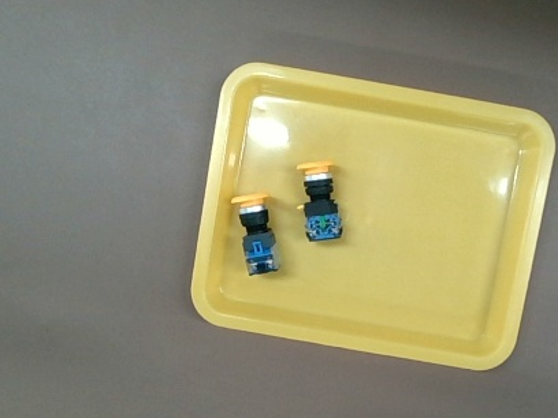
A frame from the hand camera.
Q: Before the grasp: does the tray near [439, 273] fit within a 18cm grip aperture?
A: nope
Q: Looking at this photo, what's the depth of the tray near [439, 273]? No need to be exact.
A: About 56cm from the camera.
